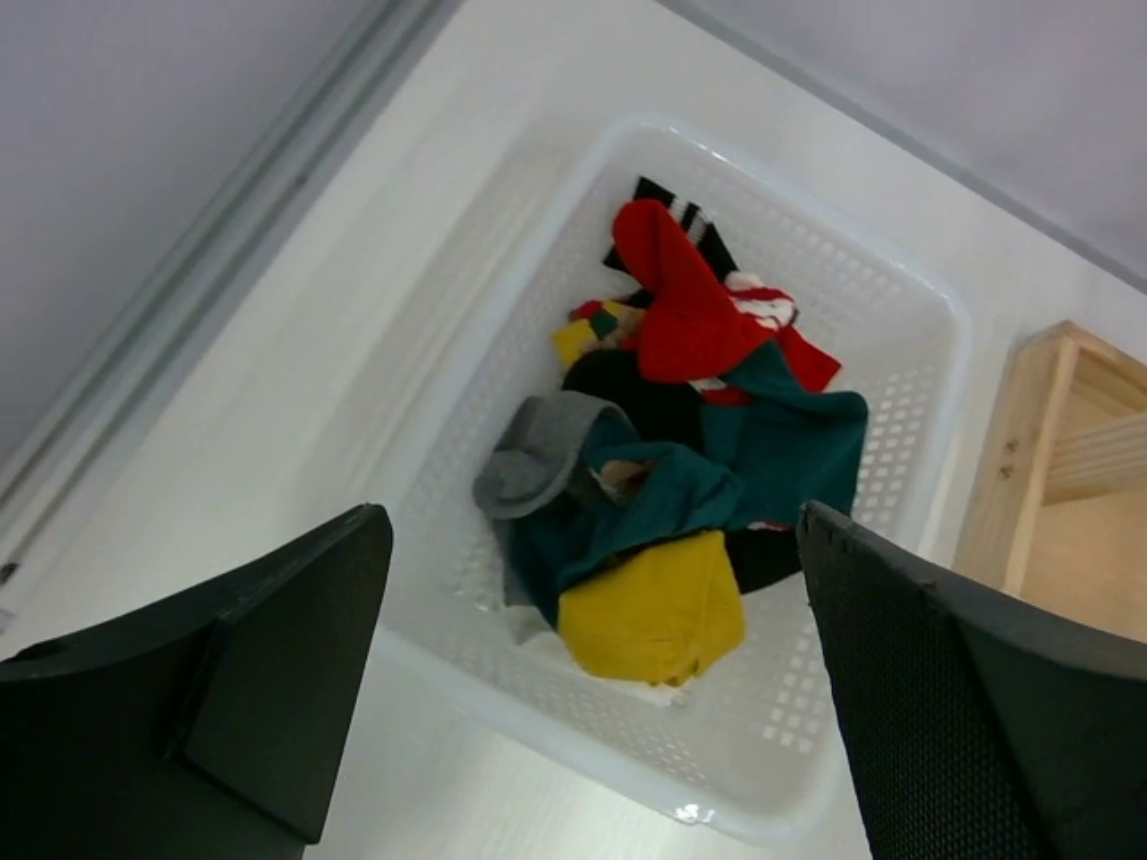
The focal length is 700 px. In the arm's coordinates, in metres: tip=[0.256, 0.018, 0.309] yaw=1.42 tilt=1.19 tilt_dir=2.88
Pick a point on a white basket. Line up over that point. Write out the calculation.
White basket: pixel (742, 760)
Going straight down, the gripper lands at: (471, 605)
Offset right in the image ~ 0.146 m
Offset up in the image ~ -0.083 m
Image right, in the arm's axes = (cos(yaw), sin(yaw)) = (cos(1.42), sin(1.42)) = (0.150, 0.989)
Image up, in the arm's axes = (-sin(yaw), cos(yaw)) = (-0.989, 0.150)
Move = offset right * image right + offset up * image up = 0.146 * (0.150, 0.989) + (-0.083) * (-0.989, 0.150) = (0.104, 0.132) m
Target = tip + move = (0.256, 0.018) + (0.104, 0.132) = (0.360, 0.150) m
Distance to move = sqrt(0.104**2 + 0.132**2) = 0.168 m
Lined up to begin with (within 0.02 m)? 0.168 >= 0.02, so no
